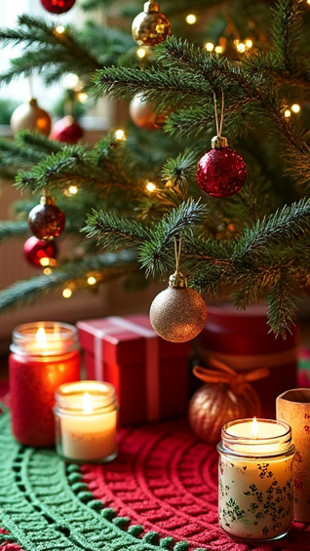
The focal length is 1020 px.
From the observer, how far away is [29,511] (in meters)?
1.62

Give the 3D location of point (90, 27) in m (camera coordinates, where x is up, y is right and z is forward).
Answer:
(0.54, -0.14, 2.18)

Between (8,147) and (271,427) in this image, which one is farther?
(8,147)

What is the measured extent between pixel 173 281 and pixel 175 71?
32 centimetres

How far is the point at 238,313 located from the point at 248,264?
51 centimetres

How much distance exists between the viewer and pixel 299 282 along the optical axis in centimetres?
162

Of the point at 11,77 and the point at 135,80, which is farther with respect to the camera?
the point at 11,77

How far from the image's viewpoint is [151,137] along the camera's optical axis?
213 centimetres

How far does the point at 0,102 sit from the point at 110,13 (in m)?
0.38

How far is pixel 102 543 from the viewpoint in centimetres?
150

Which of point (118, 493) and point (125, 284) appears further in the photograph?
point (125, 284)

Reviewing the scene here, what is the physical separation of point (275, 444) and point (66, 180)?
55cm

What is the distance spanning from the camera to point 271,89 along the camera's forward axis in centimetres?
153

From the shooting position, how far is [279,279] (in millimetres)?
1508

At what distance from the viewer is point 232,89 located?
4.84ft

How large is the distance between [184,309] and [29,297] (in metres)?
0.68

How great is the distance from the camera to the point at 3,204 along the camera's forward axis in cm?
260

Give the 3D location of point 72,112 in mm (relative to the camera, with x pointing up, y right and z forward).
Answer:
(365, -185, 2260)

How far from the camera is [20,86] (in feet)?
9.26

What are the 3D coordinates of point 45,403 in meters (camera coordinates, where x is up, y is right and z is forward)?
(-0.23, -0.20, 1.88)

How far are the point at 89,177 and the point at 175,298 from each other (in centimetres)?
35
